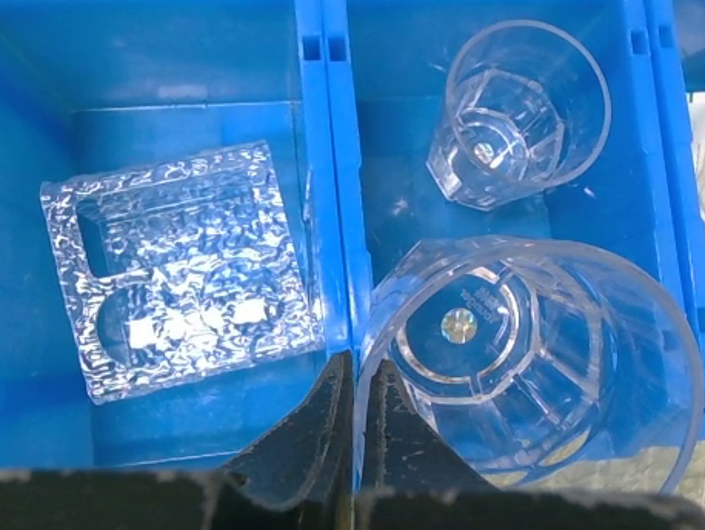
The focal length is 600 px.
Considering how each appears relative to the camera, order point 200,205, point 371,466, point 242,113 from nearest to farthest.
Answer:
point 371,466, point 200,205, point 242,113

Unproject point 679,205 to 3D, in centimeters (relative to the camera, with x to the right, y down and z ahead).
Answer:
(15.1, -2.7, 26.9)

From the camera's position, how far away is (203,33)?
11.37 inches

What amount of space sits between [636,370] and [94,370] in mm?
216

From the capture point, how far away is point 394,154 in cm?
37.3

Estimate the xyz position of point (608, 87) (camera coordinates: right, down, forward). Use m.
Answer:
(0.127, -0.088, 0.295)

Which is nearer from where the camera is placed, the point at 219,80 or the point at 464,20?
the point at 464,20

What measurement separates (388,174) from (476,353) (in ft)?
0.620

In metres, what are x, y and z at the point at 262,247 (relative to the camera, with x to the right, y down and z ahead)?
(-0.040, -0.008, 0.277)

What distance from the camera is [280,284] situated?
0.274m

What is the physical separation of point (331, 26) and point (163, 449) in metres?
0.238

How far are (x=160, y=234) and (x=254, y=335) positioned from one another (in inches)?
2.39

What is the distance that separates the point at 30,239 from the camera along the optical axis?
11.30 inches

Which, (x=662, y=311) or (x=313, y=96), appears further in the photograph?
(x=313, y=96)

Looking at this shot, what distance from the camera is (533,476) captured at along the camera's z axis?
0.565 ft

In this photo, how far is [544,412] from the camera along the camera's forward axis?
18.5 cm

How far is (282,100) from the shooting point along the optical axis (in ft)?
1.214

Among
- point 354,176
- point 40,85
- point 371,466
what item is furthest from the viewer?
point 40,85

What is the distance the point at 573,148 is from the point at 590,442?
194 mm

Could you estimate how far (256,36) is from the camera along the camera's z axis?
0.966 feet

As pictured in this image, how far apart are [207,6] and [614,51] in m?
0.190

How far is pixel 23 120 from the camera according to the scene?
0.295 meters

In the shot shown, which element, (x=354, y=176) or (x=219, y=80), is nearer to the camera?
(x=354, y=176)
